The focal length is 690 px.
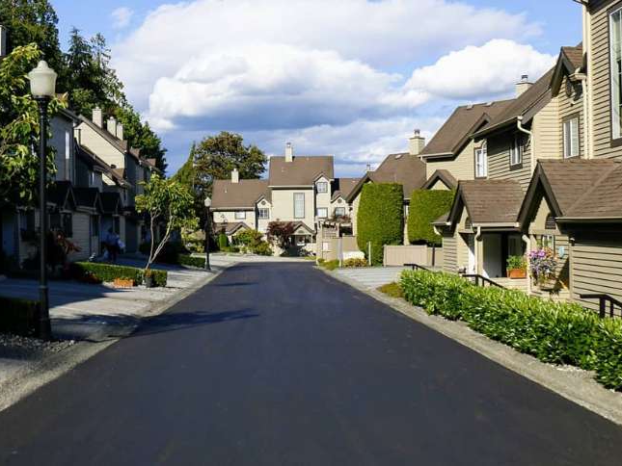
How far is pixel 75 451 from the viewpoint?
22.2 feet

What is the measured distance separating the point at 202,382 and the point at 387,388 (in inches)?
105

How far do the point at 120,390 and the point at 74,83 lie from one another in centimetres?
7247

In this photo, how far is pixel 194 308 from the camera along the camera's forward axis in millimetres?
20805

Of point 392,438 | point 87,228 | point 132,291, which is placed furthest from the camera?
point 87,228

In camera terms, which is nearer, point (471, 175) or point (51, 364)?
point (51, 364)

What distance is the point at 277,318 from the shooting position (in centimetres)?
1829

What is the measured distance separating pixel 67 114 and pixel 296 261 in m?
31.0

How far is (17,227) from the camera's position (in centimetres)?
2947

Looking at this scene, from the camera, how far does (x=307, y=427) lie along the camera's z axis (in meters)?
7.70

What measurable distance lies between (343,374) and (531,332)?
3.74 metres

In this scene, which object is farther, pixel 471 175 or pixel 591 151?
pixel 471 175

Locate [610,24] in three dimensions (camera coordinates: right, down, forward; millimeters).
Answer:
(7502, -5227, 17480)

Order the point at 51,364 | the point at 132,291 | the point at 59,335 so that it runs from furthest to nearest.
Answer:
the point at 132,291 → the point at 59,335 → the point at 51,364

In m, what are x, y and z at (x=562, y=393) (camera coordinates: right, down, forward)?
(3.51, 2.24, 9.73)

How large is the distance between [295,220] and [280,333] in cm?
6375

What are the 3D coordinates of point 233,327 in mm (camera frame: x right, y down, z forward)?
(-1822, 2242, 16201)

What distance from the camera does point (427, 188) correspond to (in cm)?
4533

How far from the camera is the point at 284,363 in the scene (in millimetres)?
11578

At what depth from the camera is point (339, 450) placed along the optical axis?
22.6 ft

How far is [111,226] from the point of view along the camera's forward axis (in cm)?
4985

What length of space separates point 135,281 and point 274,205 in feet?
171
